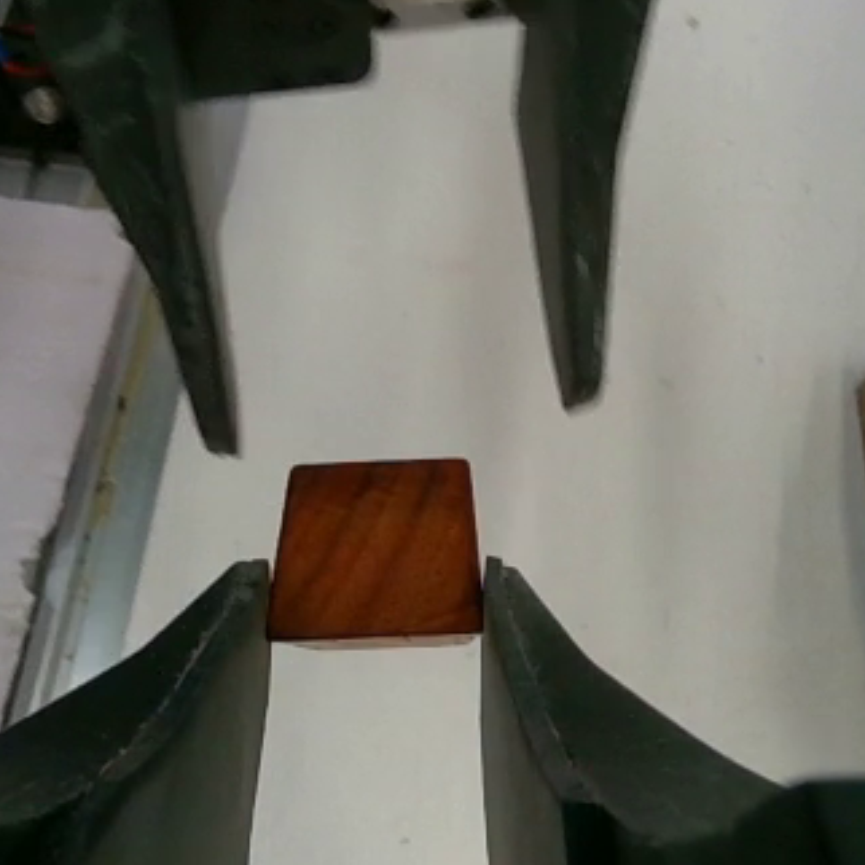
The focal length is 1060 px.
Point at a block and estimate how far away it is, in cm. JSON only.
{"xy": [377, 568], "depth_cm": 15.1}
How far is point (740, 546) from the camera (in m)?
0.43
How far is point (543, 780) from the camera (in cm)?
7.7
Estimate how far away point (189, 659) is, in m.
0.10
